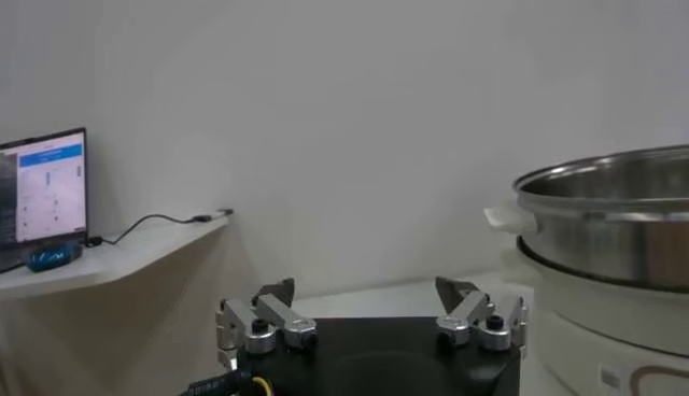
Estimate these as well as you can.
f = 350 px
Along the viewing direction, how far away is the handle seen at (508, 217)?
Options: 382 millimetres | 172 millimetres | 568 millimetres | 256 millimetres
382 millimetres
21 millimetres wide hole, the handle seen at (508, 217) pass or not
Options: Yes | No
No
